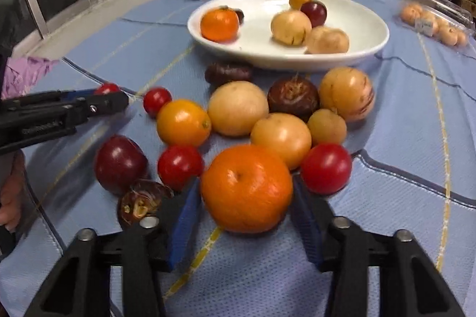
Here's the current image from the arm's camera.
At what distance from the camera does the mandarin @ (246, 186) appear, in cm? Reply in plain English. Relative to the camera, the mandarin @ (246, 186) sits at a depth of 9.7 cm.
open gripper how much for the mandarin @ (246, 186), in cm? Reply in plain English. The mandarin @ (246, 186) is approximately 4.6 cm in width.
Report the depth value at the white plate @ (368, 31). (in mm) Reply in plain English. From the viewpoint of this photo, the white plate @ (368, 31) is 241 mm away.
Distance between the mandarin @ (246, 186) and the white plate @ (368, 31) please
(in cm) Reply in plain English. Going straight from the mandarin @ (246, 186) to the white plate @ (368, 31) covers 26.8 cm.
